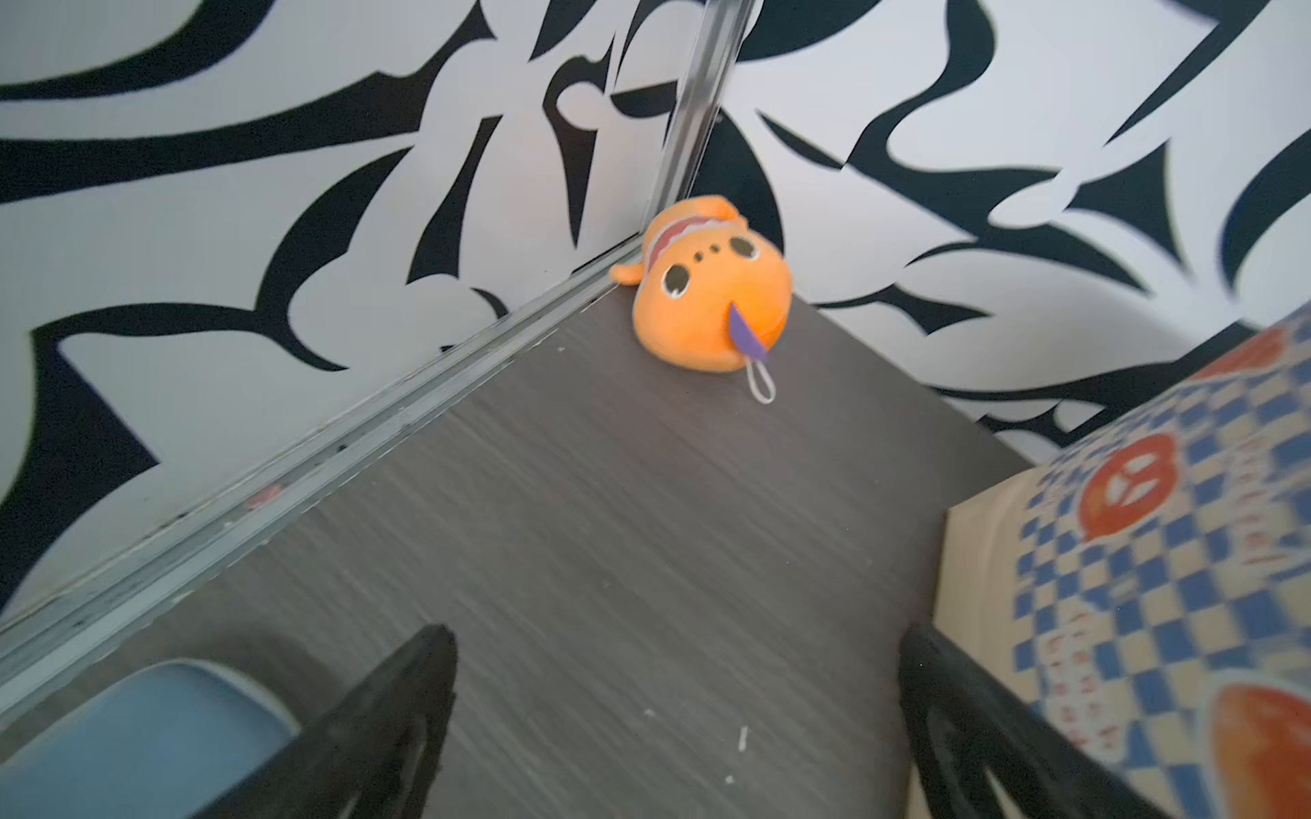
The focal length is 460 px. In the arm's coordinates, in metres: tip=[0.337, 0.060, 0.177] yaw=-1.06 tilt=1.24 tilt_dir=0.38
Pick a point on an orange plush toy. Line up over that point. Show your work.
Orange plush toy: at (712, 277)
Going straight down, the gripper lands at: (549, 760)
Error right in the image ≈ 0.054 m
Error up in the image ≈ 0.238 m
Image right, in the arm's axes = (cos(yaw), sin(yaw)) = (cos(-1.06), sin(-1.06)) = (0.489, -0.872)
Image up, in the arm's axes = (-sin(yaw), cos(yaw)) = (0.872, 0.489)
Move = error right × image right + error up × image up = 0.054 × (0.489, -0.872) + 0.238 × (0.872, 0.489) = (0.234, 0.069) m
New position = tip + move = (0.337, 0.060) + (0.234, 0.069) = (0.571, 0.129) m
Length of the move = √(0.234² + 0.069²) = 0.244 m
Lined up before moving (within 0.02 m)? 0.244 ≥ 0.02, so no
